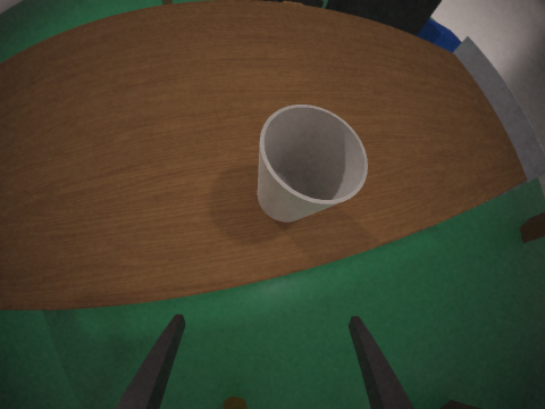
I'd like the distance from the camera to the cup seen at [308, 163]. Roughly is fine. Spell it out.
Twenty-five centimetres.
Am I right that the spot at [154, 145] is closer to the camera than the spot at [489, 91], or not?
Yes.
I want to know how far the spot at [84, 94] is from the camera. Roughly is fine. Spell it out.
Twenty-five centimetres.
